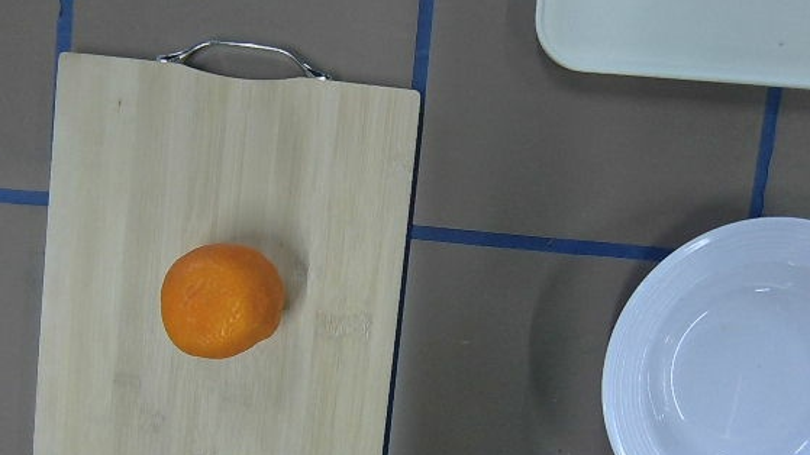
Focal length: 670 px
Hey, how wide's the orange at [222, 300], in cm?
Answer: ~7.7 cm.
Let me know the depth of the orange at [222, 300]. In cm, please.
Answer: ~40.6 cm.
